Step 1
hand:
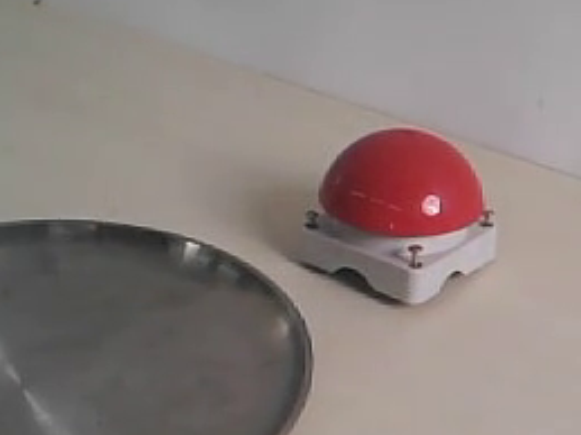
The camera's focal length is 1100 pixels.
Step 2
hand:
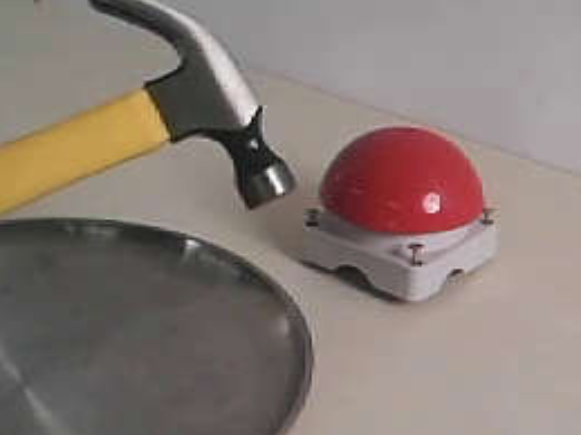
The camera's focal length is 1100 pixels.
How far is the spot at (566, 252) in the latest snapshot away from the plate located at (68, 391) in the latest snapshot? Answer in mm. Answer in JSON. {"value_mm": 298}
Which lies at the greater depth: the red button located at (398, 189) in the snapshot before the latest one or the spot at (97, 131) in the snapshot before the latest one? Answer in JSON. {"value": "spot at (97, 131) in the snapshot before the latest one"}
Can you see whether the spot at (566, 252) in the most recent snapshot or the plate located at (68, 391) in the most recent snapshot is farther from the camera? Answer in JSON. {"value": "spot at (566, 252) in the most recent snapshot"}
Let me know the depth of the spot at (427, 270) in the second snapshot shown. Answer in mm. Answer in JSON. {"value_mm": 582}
